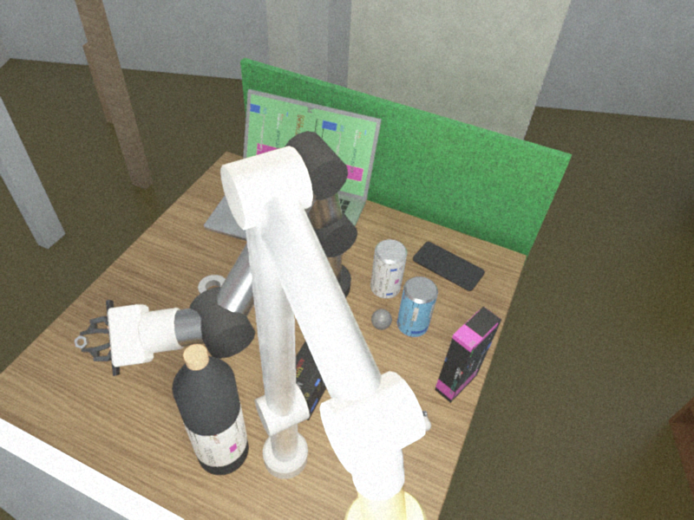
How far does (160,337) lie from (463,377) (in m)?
0.522

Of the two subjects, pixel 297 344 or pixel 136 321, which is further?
pixel 297 344

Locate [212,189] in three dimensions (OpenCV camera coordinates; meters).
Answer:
(-0.338, -0.178, 1.405)

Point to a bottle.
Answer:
[211, 411]

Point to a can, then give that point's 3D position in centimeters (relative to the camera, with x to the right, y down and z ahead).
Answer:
(416,306), at (13.2, 8.8, 105.7)

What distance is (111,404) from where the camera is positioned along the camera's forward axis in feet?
3.314

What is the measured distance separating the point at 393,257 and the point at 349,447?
28.66 inches

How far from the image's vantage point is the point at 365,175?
1.358 m

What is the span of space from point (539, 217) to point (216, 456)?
3.061 feet

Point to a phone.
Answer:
(448, 266)

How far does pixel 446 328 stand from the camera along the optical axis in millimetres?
1158

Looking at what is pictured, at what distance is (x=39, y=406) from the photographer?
100.0 cm

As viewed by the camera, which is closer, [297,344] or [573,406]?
[297,344]

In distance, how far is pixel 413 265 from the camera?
1.268 metres

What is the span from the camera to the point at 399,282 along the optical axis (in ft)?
3.852

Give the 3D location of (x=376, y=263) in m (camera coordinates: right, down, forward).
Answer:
(0.061, 0.006, 1.133)

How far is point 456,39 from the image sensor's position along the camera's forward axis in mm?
2156

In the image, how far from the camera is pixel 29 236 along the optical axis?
2.401 metres

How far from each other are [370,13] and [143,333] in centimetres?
178.8

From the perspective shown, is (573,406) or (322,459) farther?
(573,406)
